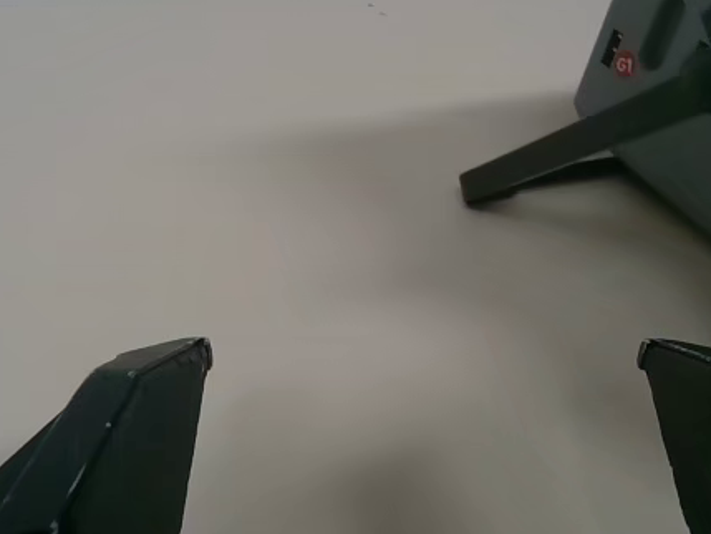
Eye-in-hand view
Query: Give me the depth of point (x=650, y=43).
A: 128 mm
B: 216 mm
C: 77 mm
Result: B
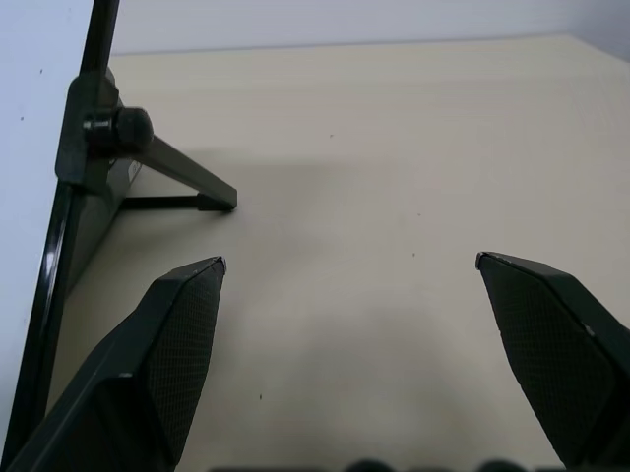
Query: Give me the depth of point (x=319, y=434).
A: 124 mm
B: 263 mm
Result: A
